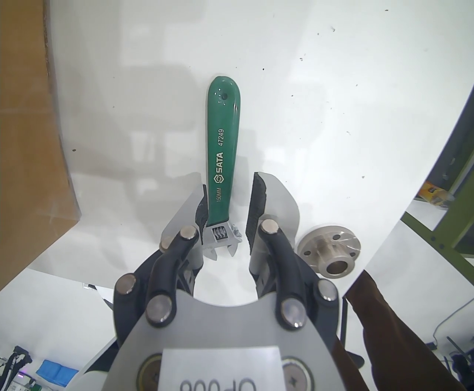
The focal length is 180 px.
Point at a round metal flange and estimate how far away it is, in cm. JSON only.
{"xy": [330, 255], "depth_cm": 15.2}
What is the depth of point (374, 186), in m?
0.14
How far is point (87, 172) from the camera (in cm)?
15.0
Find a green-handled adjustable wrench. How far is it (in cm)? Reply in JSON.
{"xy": [222, 147], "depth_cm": 12.2}
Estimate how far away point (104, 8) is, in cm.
9.6
